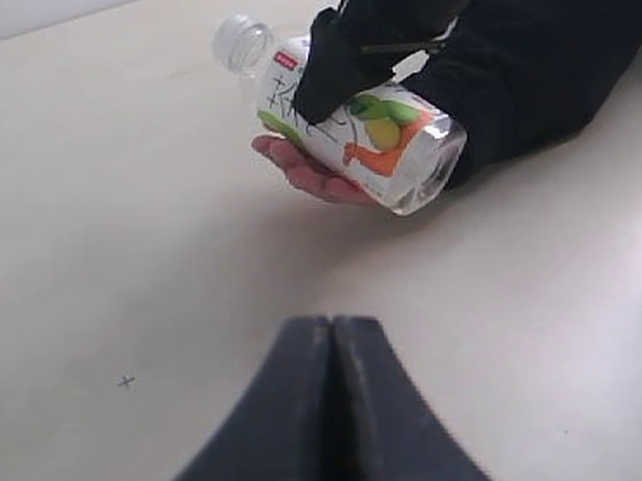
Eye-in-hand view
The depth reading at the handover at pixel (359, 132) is 49cm.
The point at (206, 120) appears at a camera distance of 69cm.
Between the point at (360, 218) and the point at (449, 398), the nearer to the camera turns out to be the point at (449, 398).
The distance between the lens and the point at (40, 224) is 58cm.
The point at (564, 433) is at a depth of 49cm.
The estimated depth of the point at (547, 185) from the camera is 67cm.
